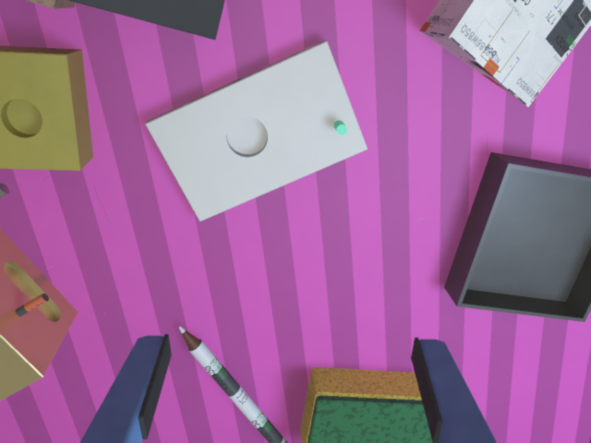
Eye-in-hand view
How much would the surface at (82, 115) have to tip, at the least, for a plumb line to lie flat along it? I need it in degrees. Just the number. 0
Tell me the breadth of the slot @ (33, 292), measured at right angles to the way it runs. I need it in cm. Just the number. 1.4
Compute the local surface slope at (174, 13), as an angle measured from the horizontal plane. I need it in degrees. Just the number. 24
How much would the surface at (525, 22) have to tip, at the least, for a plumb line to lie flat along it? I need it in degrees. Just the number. 61
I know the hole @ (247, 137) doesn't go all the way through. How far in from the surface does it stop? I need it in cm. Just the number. 0.6
